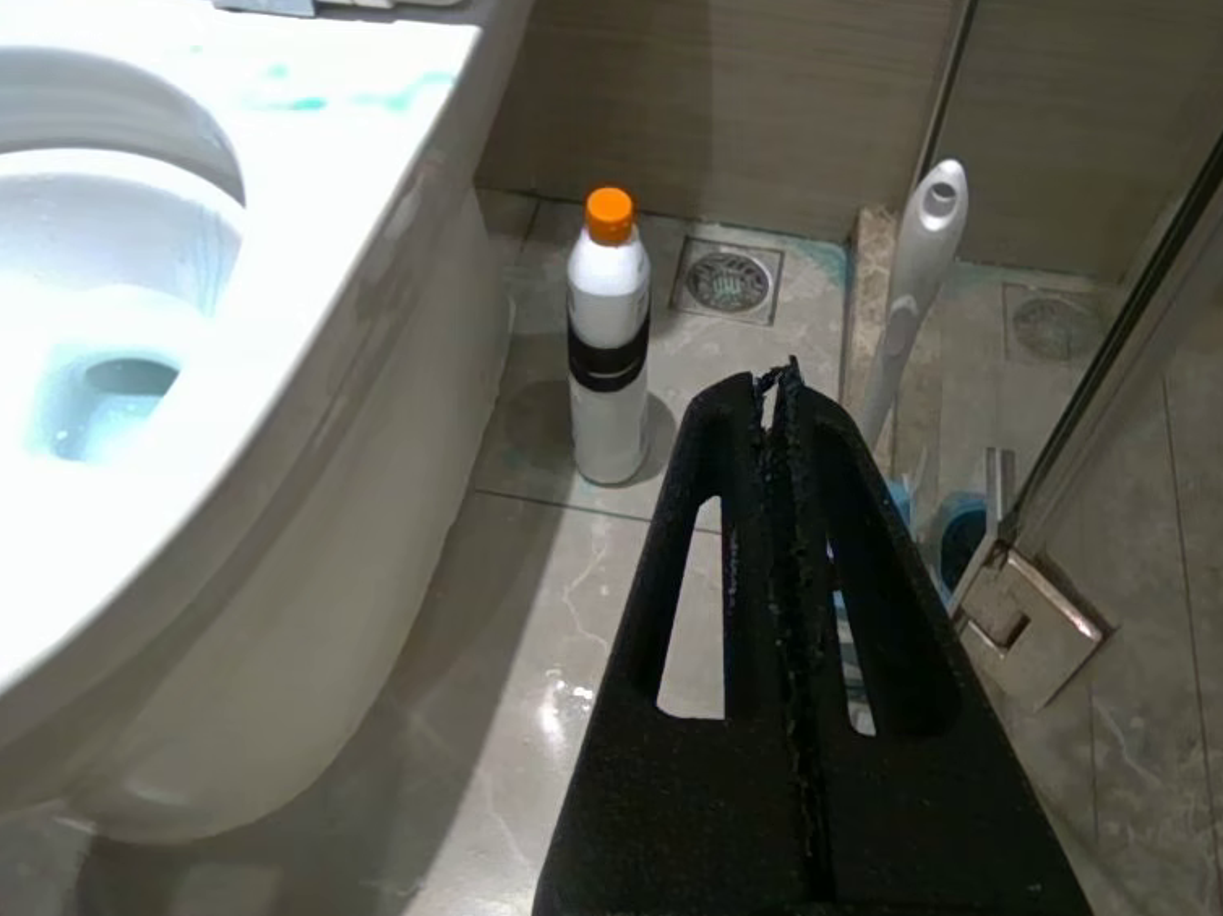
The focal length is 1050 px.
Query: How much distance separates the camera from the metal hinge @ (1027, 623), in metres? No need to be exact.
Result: around 0.50 metres
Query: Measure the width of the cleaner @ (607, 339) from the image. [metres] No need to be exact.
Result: around 0.06 metres
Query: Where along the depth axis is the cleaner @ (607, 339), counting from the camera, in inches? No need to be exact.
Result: around 29 inches
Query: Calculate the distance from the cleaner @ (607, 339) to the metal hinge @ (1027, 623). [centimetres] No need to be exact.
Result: around 36 centimetres
